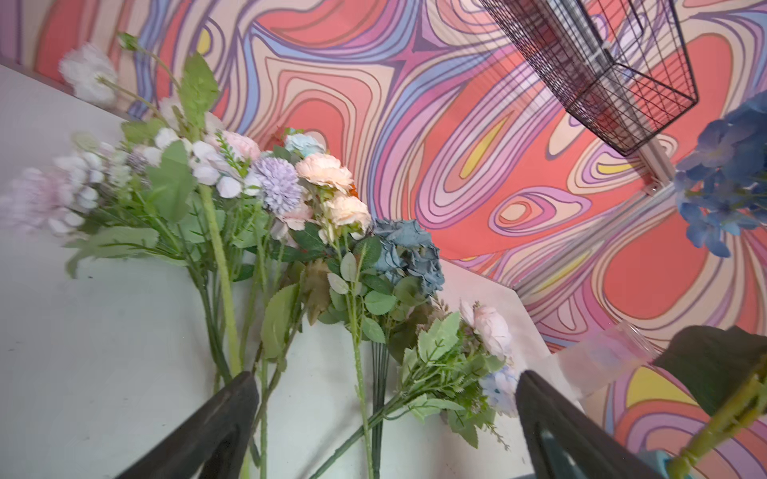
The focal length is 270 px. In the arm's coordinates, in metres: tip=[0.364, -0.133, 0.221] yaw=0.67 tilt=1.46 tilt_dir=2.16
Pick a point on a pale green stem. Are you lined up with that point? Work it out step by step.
Pale green stem: at (209, 208)
Where the gripper would land if it went straight down: below the image
Error right in the image ~ -0.114 m
Error up in the image ~ 0.168 m
Image right, in the arm's axes = (cos(yaw), sin(yaw)) = (cos(0.67), sin(0.67)) = (0.784, 0.621)
Image up, in the arm's axes = (-sin(yaw), cos(yaw)) = (-0.621, 0.784)
Move = error right * image right + error up * image up = -0.114 * (0.784, 0.621) + 0.168 * (-0.621, 0.784) = (-0.194, 0.061) m
Target = tip + move = (0.364, -0.133) + (-0.194, 0.061) = (0.170, -0.072) m
Distance to move = sqrt((-0.194)**2 + 0.061**2) = 0.203 m
Lined up (within 0.02 m)? 0.203 >= 0.02, so no
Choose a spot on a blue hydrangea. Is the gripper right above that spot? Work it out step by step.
Blue hydrangea: at (299, 143)
Where the gripper would land if it went straight down: below the image
Error right in the image ~ -0.084 m
Error up in the image ~ 0.348 m
Image right, in the arm's axes = (cos(yaw), sin(yaw)) = (cos(0.67), sin(0.67)) = (0.784, 0.621)
Image up, in the arm's axes = (-sin(yaw), cos(yaw)) = (-0.621, 0.784)
Move = error right * image right + error up * image up = -0.084 * (0.784, 0.621) + 0.348 * (-0.621, 0.784) = (-0.282, 0.221) m
Target = tip + move = (0.364, -0.133) + (-0.282, 0.221) = (0.082, 0.088) m
Distance to move = sqrt((-0.282)**2 + 0.221**2) = 0.358 m
Lined up (within 0.02 m)? 0.358 >= 0.02, so no
